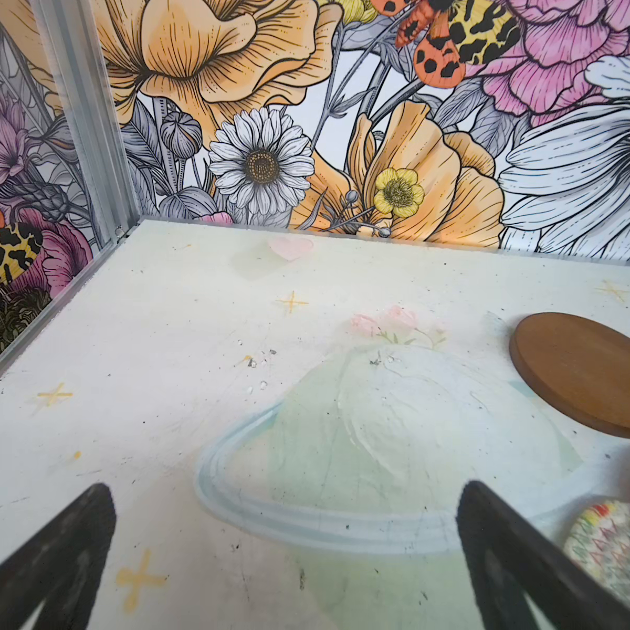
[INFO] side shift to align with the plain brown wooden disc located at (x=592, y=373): 23 centimeters to the right
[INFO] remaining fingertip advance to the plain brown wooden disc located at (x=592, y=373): 15 centimeters
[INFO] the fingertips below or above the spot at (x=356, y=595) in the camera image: above
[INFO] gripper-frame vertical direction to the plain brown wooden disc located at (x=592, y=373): down
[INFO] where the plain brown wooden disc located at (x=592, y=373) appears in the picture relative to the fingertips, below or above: above
